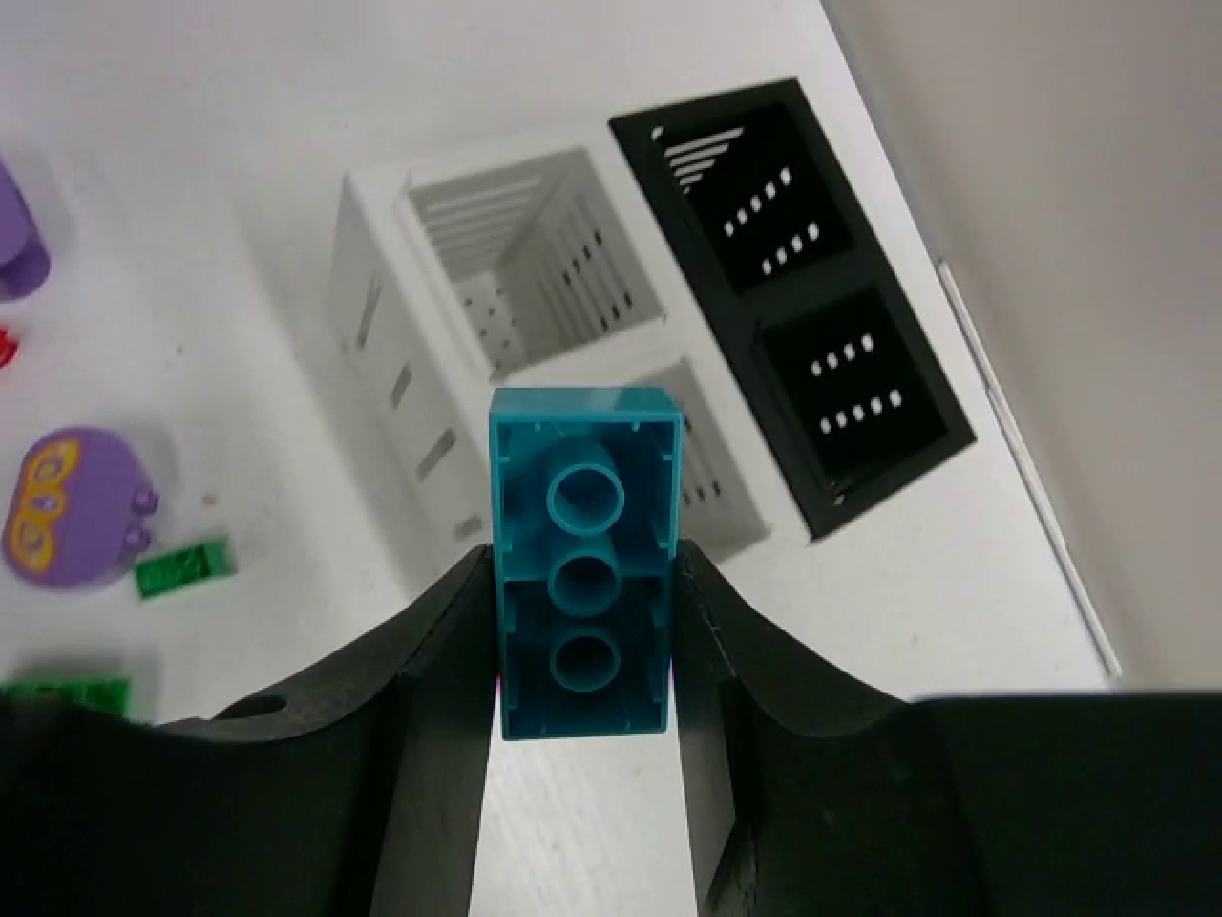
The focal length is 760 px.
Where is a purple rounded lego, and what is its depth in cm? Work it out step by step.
Location: (83, 507)
Edge pixels: (67, 586), (98, 431)
Size in pixels = sqrt((98 - 67)^2 + (586 - 431)^2) = 158 px
Physical size: about 6.1 cm
Depth = focal length * physical size / size in pixels = 760 * 6.1 / 158 = 29.3 cm
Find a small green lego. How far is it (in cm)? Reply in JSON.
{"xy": [193, 564], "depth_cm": 31.3}
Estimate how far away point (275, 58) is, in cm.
38.5
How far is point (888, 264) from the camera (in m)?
0.343
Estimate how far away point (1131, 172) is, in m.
0.449
